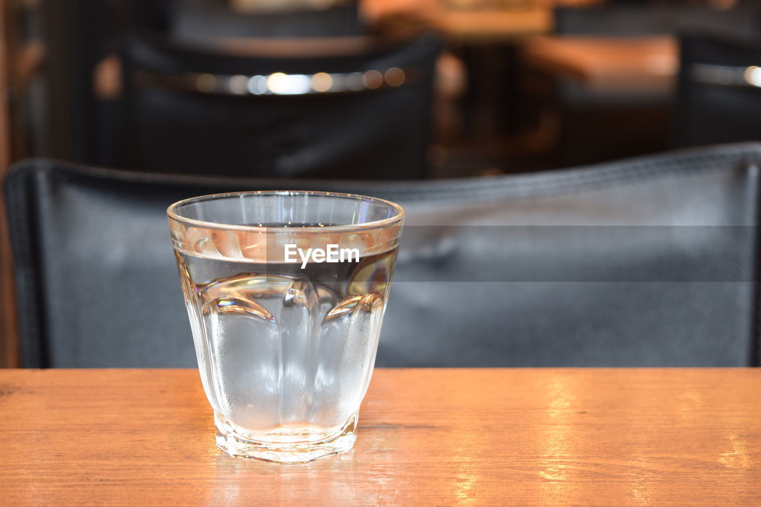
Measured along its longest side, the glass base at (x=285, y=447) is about 51 mm.
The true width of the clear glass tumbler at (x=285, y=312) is 73 mm.
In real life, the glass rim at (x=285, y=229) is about 87 mm long.
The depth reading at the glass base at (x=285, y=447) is 528 mm.
